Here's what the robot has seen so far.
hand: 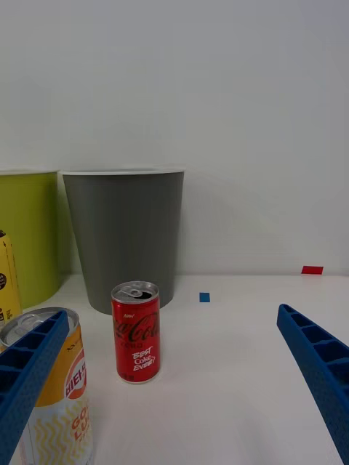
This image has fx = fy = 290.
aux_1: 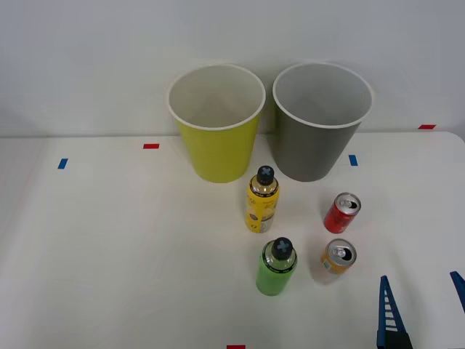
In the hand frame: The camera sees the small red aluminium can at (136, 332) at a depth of 30.3 cm.
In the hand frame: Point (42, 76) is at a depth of 52.6 cm.
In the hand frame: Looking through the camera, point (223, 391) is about 31.1 cm away.
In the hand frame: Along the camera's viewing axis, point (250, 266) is 62.7 cm out.
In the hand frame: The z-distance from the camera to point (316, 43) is 49.9 cm.
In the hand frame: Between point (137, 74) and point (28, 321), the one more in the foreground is point (28, 321).
